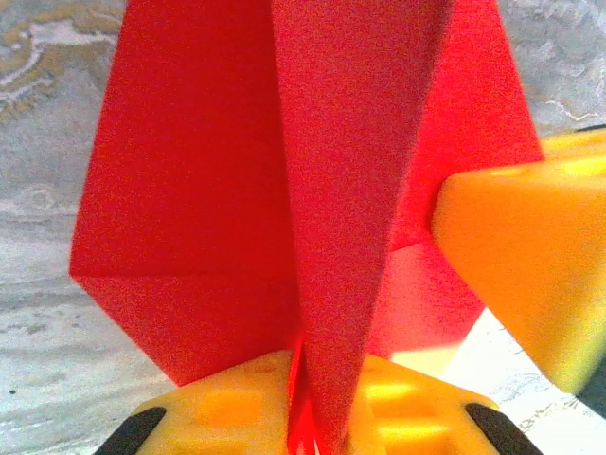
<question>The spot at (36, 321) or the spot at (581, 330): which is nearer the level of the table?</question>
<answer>the spot at (36, 321)</answer>
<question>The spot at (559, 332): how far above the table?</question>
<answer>0.05 m</answer>
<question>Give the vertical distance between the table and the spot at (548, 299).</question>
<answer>0.05 m</answer>
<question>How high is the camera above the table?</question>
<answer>0.08 m</answer>
